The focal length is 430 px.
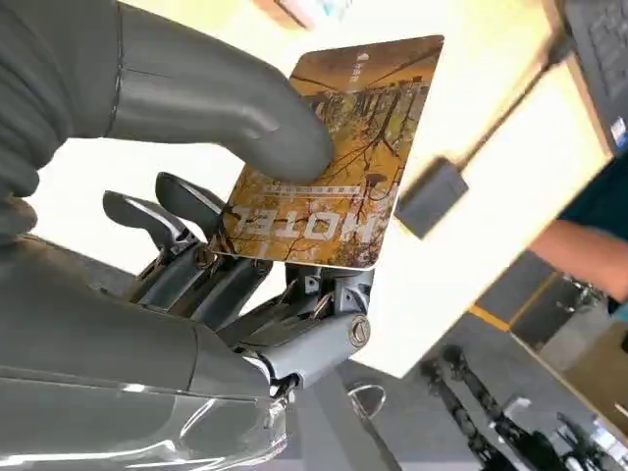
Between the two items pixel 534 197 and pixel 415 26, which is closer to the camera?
pixel 415 26

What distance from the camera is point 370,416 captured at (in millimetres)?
2127

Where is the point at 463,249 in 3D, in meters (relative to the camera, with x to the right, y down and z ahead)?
(0.172, 0.016, 0.482)

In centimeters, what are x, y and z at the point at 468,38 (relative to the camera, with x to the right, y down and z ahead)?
(12.5, -15.9, 33.7)

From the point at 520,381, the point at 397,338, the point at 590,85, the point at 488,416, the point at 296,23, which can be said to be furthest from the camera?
the point at 520,381

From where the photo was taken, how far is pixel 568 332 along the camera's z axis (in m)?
2.610

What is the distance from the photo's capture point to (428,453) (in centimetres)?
271.2

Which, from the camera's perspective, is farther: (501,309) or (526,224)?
(501,309)

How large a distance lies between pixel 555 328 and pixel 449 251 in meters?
2.660

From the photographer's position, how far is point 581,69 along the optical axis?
394mm

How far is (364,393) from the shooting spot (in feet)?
6.613

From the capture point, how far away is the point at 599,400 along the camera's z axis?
2.161m

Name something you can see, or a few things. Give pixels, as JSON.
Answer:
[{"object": "printed card", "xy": [345, 158]}]

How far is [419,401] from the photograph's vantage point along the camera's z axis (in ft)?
7.536

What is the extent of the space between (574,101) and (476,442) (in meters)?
1.946

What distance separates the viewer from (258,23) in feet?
0.852

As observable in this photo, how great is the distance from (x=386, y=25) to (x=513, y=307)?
2.311m

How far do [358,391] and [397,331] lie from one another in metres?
1.613
